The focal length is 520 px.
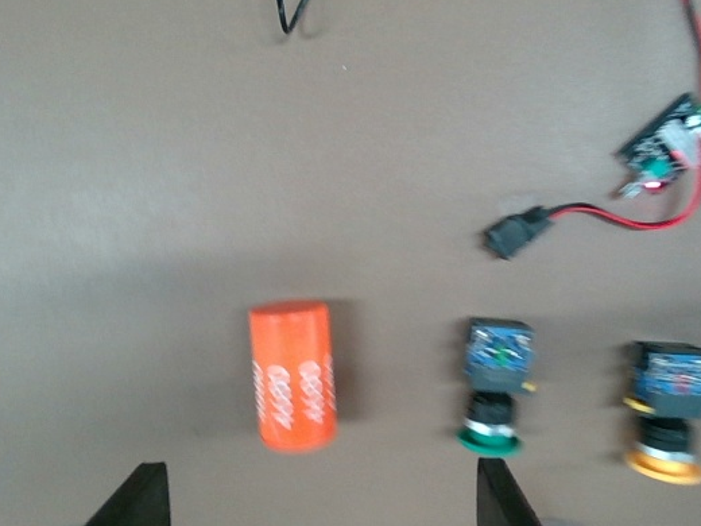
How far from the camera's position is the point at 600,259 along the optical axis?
12.43 inches

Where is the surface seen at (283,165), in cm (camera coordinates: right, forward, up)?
(-4.1, 32.3, 6.0)

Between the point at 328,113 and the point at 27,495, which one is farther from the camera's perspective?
the point at 27,495

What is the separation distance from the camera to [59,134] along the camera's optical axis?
331 millimetres

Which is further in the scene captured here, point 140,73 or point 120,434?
point 120,434

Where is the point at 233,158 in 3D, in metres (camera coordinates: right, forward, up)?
(-0.072, 0.325, 0.064)

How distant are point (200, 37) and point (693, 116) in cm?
29.1

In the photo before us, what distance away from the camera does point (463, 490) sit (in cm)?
34.0

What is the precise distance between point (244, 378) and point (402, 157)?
0.174m

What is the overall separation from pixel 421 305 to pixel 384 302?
2.3 cm

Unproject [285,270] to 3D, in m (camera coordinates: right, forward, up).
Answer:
(-0.041, 0.332, -0.005)

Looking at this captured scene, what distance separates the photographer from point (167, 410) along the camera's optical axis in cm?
34.9

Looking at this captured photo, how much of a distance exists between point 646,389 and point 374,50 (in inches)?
10.12

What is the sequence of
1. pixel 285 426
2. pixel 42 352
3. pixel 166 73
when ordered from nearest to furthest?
pixel 285 426
pixel 166 73
pixel 42 352

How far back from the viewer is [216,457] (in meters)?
0.350

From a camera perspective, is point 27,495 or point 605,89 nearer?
point 605,89

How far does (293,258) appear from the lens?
0.330 m

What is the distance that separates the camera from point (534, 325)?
0.324m

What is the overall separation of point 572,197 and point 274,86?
0.628 ft

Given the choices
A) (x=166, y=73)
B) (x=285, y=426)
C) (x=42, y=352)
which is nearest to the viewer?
(x=285, y=426)

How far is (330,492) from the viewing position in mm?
347

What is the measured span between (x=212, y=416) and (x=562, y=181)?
0.881 feet

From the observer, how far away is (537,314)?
323 millimetres
